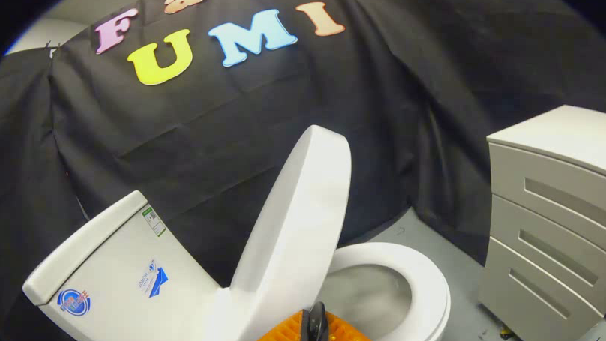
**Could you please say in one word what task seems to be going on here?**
Cleaning

**What's the distance to the white ceramic cistern at (118, 279) from the camera position? Reply in plain English.**
In this image, the depth of the white ceramic cistern at (118, 279) is roughly 25.4 cm.

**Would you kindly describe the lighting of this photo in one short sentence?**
The scene is brightly lit, with the white surfaces looking very bright.

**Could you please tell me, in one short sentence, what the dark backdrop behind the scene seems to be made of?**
The dark backdrop seems to be made of fabric.

**Tell me how far into the scene the surface at (169, 240) sits, measured from the camera. Reply in plain English.**
In this image, the depth of the surface at (169, 240) is roughly 44.3 cm.

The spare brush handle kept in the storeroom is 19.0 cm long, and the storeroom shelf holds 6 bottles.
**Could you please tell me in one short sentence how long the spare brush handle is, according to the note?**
The spare brush handle is 19.0 cm long.

**Which sits further from the lens, the surface at (188, 306) or the surface at (391, 174)? Reply in plain English.**
Checking the surface at (391, 174) against the surface at (188, 306), the farther from the camera turns out to be the surface at (391, 174).

